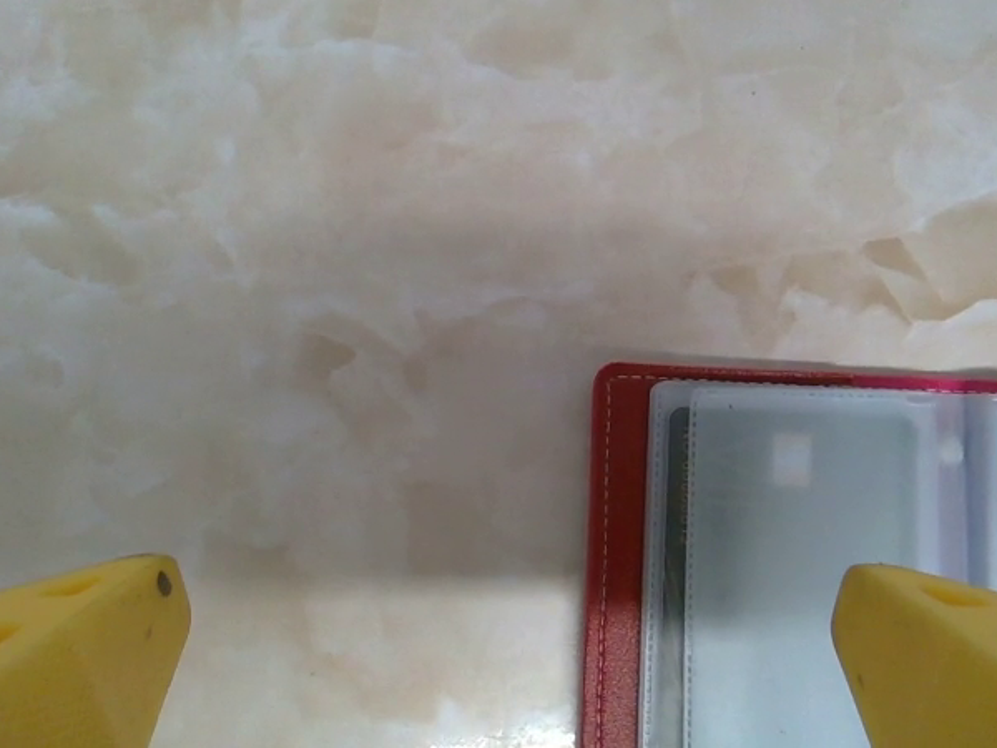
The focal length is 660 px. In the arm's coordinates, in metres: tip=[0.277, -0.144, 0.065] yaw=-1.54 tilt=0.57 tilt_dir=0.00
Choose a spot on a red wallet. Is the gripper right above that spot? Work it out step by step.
Red wallet: at (746, 482)
Going straight down, the gripper lands at: (505, 533)
Offset right in the picture ≈ 0.054 m
Offset up in the picture ≈ 0.012 m
Picture right, in the arm's axes = (cos(yaw), sin(yaw)) = (cos(-1.54), sin(-1.54)) = (0.031, -1.000)
Picture up, in the arm's axes = (-sin(yaw), cos(yaw)) = (1.000, 0.031)
Move = offset right * picture right + offset up * picture up = 0.054 * (0.031, -1.000) + 0.012 * (1.000, 0.031) = (0.014, -0.054) m
New position = tip + move = (0.277, -0.144) + (0.014, -0.054) = (0.291, -0.198) m
Length of the move = sqrt(0.014^2 + (-0.054)^2) = 0.056 m
Lined up (within 0.02 m)? 0.056 >= 0.02, so no
